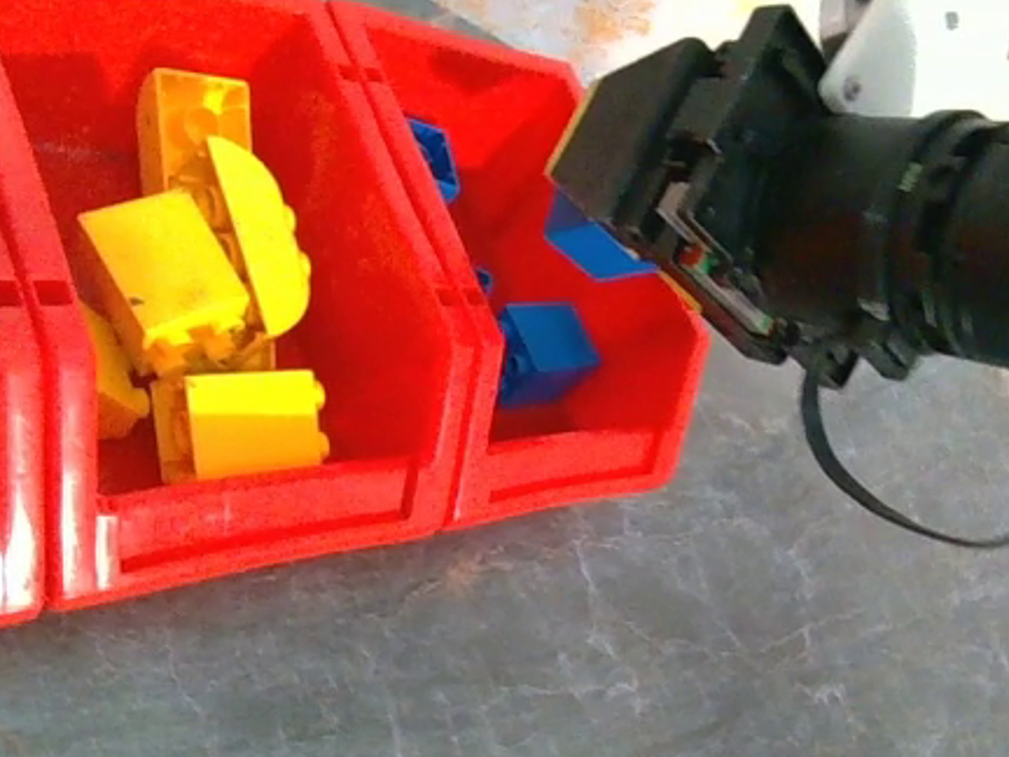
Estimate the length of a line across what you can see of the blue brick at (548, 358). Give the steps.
True size: about 4.0 cm
Edges: (547, 303), (550, 399)
Size in pixels = sqrt((550 - 547)^2 + (399 - 303)^2) = 96 px
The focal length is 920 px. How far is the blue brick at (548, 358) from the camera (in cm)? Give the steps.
Depth = focal length * true size / size in pixels = 920 * 4.0 / 96 = 38.3 cm
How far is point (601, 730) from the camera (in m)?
0.346
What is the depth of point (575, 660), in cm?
35.4
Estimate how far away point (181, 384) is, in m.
0.270
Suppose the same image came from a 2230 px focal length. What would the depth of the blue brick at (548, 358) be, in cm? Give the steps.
Depth = focal length * true size / size in pixels = 2230 * 4.0 / 96 = 92.9 cm
